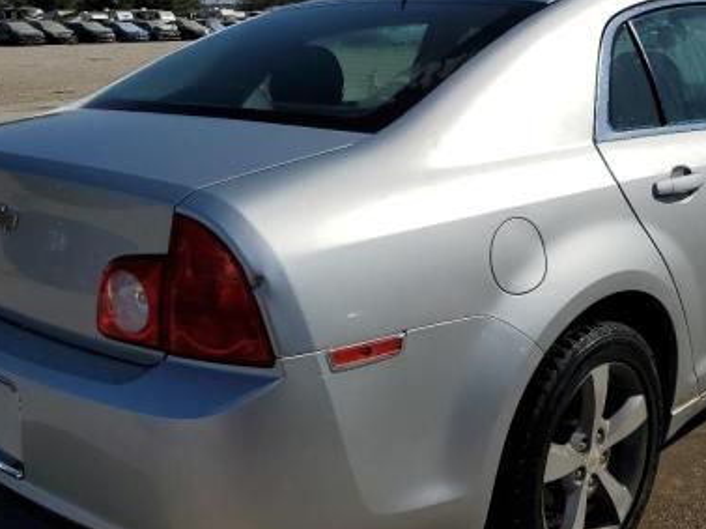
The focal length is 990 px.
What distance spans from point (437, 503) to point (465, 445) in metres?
0.14

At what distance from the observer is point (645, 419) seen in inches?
103

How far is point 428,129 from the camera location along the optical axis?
7.17 ft

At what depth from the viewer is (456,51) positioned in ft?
8.19

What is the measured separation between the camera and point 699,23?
10.2ft

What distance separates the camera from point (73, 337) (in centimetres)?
212

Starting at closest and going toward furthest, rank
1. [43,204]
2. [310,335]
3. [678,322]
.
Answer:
[310,335]
[43,204]
[678,322]

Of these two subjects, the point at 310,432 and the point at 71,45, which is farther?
the point at 71,45

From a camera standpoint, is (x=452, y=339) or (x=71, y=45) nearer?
(x=452, y=339)

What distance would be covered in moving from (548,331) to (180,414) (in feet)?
2.77

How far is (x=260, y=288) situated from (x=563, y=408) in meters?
0.86

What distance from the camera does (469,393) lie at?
2059 millimetres

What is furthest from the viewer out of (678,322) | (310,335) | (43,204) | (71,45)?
(71,45)

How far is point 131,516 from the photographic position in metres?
1.94

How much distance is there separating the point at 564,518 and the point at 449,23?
53.0 inches

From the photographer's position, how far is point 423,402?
1996 mm

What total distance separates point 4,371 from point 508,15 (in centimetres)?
153

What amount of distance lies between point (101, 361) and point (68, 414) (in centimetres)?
12

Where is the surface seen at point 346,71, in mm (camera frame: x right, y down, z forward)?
(-16, -510, 2688)

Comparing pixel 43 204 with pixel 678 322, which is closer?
pixel 43 204

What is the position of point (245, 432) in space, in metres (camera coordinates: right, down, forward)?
(-0.19, 0.30, 1.80)

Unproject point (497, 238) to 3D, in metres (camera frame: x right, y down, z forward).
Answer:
(0.31, -0.06, 2.14)

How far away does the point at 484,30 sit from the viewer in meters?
2.58
